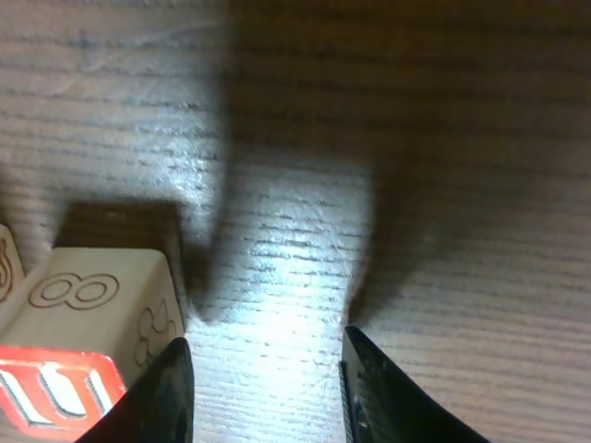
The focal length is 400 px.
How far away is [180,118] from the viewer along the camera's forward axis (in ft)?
0.24

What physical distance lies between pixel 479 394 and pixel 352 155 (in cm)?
7.8

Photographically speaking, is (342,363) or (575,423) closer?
(342,363)

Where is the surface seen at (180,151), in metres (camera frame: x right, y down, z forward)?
(-0.023, -0.014, 0.077)

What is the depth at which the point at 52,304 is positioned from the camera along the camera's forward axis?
0.08m

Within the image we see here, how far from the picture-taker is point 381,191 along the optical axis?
8.0cm

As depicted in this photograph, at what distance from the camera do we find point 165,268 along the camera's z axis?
0.09 metres

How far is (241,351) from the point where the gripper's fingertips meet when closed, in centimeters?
1.4

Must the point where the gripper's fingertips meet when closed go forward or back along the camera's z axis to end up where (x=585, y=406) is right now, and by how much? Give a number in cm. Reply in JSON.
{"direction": "forward", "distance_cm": 1.7}

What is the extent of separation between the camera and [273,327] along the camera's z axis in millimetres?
102

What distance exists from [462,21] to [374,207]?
0.114 feet

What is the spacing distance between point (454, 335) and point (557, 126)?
5.2 cm

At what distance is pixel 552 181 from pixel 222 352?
86 mm

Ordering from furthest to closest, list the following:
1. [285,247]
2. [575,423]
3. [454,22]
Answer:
[575,423] → [285,247] → [454,22]

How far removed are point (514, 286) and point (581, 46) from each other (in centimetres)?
4.8

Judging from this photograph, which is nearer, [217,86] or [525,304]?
[217,86]

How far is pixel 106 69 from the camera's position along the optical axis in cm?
6.9

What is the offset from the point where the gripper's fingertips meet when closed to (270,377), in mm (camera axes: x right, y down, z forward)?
(3, 10, 19)

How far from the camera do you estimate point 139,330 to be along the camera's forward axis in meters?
0.08

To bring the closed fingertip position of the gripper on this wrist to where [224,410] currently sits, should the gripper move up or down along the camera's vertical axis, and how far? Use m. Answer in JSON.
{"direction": "down", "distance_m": 0.025}

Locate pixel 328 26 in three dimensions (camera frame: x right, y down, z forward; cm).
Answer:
(0.5, -3.1, 6.5)

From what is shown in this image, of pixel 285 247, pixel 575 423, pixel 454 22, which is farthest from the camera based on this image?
pixel 575 423

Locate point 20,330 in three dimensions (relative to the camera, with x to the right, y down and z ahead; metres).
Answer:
(-0.052, 0.021, 0.070)

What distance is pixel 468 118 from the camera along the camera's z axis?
0.07 m

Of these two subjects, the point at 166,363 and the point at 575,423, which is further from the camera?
the point at 575,423

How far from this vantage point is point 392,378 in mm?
70
